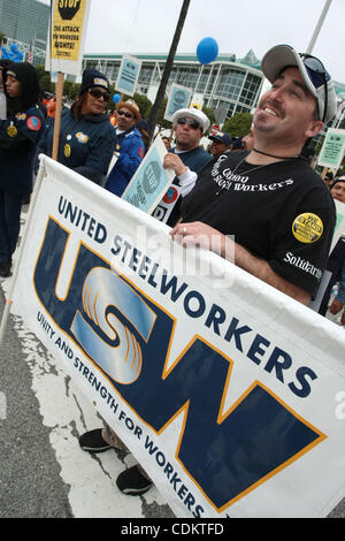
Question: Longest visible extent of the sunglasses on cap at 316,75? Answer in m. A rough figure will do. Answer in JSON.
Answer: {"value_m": 0.2}

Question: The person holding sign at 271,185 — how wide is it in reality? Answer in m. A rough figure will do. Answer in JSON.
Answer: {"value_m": 0.4}

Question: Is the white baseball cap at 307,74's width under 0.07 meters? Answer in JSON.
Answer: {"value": false}

